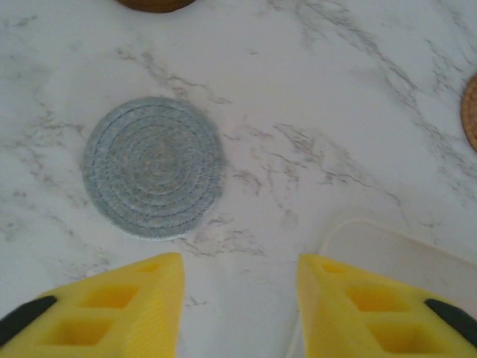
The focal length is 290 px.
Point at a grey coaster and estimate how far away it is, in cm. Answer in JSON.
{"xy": [153, 166], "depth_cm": 22.3}
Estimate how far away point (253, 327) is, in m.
0.222
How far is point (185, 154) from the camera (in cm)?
22.9
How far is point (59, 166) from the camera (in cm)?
21.1
